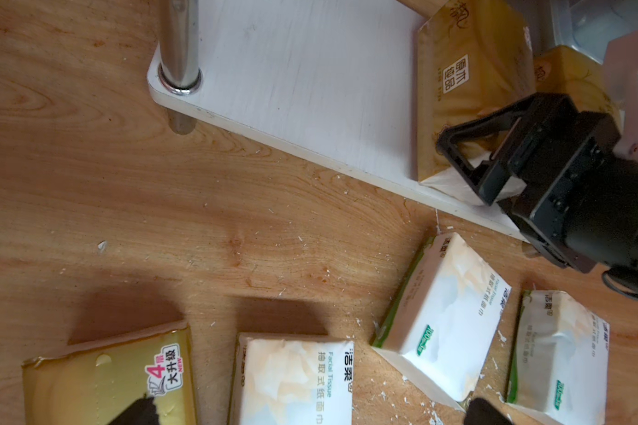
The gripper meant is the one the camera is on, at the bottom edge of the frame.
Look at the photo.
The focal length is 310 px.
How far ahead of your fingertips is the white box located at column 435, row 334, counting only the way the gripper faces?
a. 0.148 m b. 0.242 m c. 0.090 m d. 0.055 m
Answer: a.
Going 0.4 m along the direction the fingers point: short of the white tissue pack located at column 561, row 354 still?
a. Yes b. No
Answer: b.
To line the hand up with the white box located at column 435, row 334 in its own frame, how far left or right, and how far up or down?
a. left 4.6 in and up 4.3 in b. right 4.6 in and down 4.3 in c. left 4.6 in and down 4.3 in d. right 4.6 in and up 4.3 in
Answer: b.
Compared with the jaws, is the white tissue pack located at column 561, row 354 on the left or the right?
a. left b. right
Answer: b.
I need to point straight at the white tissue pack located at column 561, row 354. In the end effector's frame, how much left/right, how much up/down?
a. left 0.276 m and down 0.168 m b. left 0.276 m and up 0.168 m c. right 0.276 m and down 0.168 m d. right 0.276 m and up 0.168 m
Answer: c.
